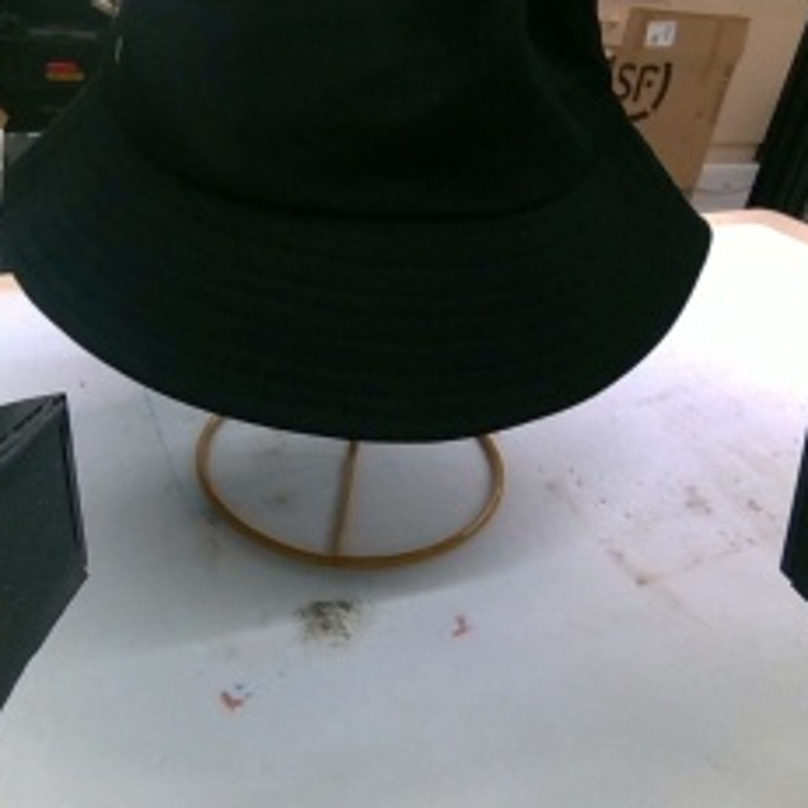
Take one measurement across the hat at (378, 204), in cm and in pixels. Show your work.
Actual size ≈ 26.6 cm
Opposite edges: (5, 204), (687, 204)
Size in the image = 687 - 5 = 682 px
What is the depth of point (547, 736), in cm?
27.7
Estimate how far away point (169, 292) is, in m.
0.24
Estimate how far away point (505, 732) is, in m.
0.28
